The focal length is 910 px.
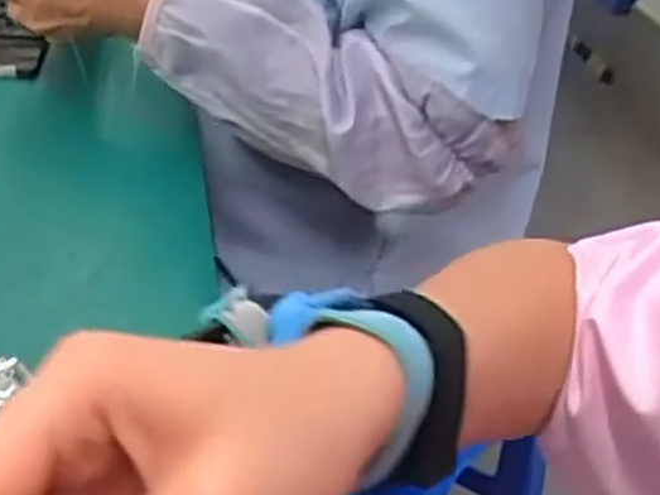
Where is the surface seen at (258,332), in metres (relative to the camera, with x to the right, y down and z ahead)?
(-0.021, 0.025, 0.269)

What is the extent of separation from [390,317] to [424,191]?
0.31 m

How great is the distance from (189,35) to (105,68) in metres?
0.08

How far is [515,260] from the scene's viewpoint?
378 millimetres

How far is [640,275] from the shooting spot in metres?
0.34

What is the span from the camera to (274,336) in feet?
0.88

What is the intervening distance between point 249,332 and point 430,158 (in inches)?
12.13

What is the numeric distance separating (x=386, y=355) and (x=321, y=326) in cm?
2.1

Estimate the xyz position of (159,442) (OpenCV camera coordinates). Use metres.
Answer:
(-0.038, 0.043, 0.199)

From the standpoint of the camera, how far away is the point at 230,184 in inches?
27.63

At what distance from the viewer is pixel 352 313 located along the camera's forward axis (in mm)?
267

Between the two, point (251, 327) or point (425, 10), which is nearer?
point (251, 327)

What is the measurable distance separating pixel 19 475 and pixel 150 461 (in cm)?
3.0

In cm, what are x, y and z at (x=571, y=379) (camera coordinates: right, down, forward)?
(8.5, 4.8, 34.8)

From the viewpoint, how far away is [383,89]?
21.30 inches

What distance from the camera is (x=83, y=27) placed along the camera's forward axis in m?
0.58

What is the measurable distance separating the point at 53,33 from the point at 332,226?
0.798ft

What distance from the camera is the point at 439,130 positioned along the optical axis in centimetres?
55.7

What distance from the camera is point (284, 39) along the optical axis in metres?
0.57
